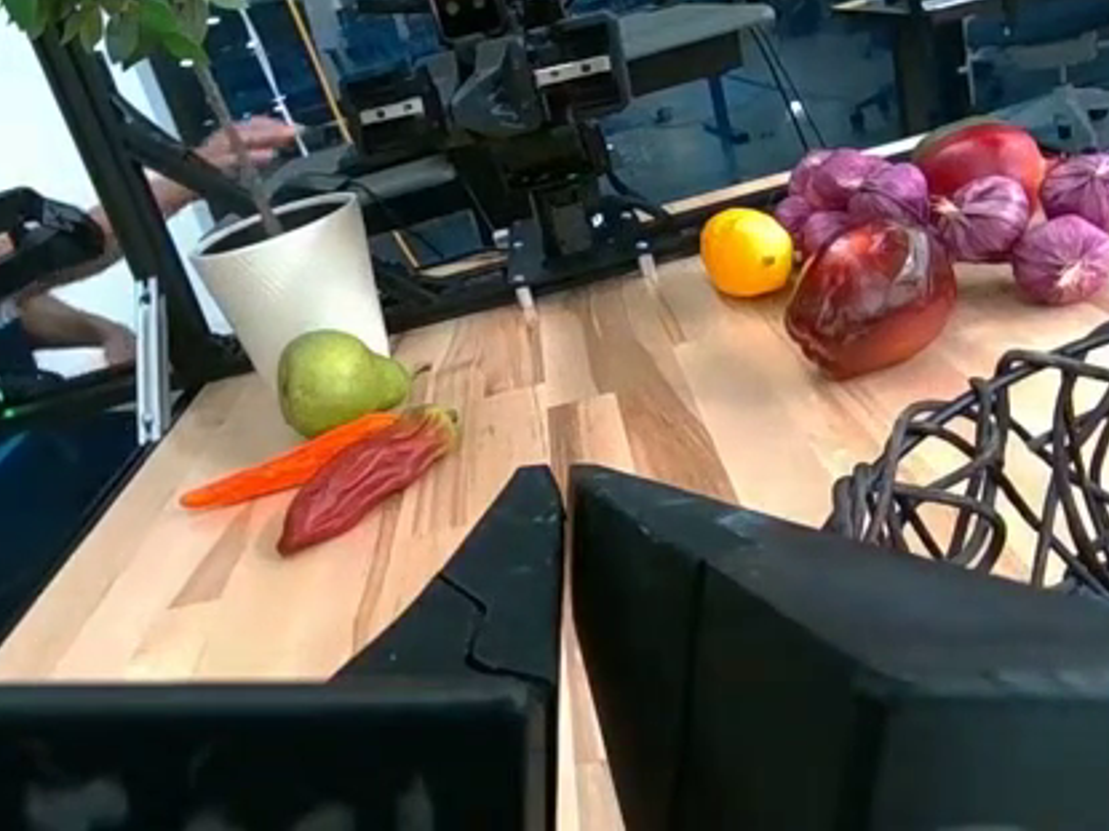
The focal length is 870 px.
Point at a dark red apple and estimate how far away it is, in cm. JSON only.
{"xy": [872, 305], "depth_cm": 45.2}
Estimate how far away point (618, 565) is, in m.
0.08
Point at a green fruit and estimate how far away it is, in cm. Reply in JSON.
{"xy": [343, 380], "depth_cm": 56.8}
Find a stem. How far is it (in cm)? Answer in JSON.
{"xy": [207, 78], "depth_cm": 58.8}
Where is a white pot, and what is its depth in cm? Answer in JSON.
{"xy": [289, 284], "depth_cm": 60.2}
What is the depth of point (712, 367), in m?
0.54
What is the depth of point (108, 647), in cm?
44.2
